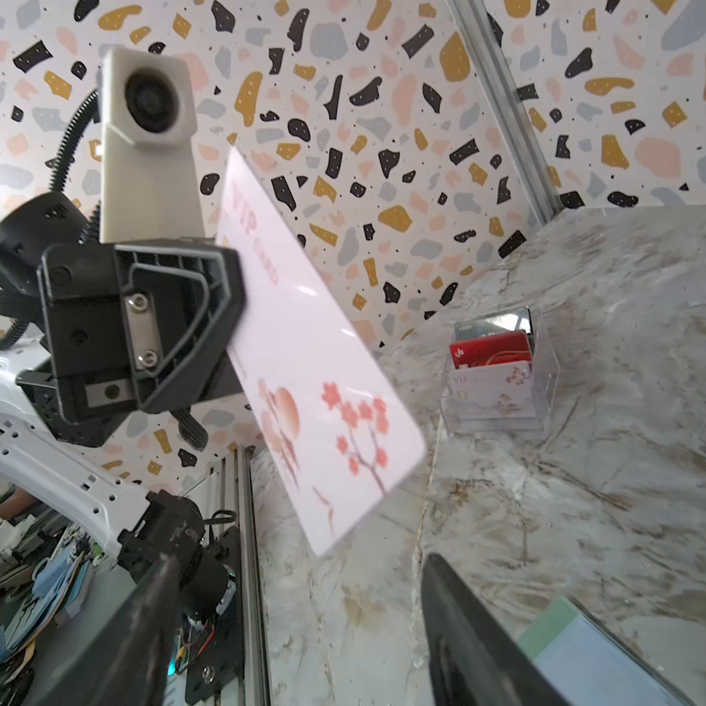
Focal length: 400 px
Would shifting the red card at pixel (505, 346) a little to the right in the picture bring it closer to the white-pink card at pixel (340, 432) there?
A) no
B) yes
A

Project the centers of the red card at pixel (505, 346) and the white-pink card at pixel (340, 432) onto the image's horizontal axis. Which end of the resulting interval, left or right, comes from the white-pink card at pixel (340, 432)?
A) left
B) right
A

